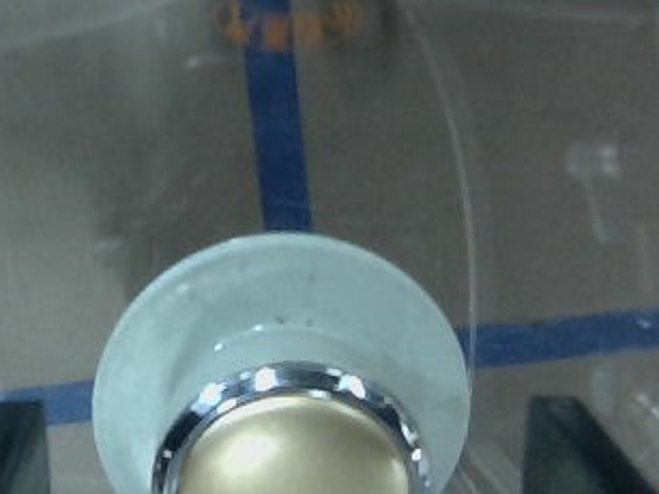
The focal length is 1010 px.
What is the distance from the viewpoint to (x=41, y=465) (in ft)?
0.41

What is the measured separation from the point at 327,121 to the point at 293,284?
0.157ft

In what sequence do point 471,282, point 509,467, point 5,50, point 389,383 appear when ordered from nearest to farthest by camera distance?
point 509,467, point 389,383, point 5,50, point 471,282

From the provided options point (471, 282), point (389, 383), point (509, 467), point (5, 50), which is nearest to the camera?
point (509, 467)

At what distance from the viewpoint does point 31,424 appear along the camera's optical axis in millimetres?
135

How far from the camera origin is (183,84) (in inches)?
7.75

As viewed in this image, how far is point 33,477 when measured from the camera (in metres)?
0.13

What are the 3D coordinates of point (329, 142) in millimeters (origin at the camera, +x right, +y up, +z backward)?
(0, 21, -205)

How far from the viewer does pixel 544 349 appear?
0.23 meters

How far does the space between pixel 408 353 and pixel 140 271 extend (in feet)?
0.22

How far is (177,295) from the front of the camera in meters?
0.17

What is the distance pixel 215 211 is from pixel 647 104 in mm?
90

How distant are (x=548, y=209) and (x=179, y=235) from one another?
3.05 inches

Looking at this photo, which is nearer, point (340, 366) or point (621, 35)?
point (340, 366)

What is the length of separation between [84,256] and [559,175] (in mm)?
100

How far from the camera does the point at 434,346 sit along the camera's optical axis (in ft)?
0.58

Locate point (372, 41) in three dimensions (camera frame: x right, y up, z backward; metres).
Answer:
(0.008, 0.041, -0.199)

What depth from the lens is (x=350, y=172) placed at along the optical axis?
0.21 meters

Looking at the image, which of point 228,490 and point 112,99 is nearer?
point 228,490

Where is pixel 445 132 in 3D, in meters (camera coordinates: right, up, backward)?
(0.023, 0.023, -0.208)

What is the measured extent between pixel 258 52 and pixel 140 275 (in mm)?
53

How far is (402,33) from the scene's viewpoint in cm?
19.9

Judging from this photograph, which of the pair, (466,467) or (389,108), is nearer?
(389,108)
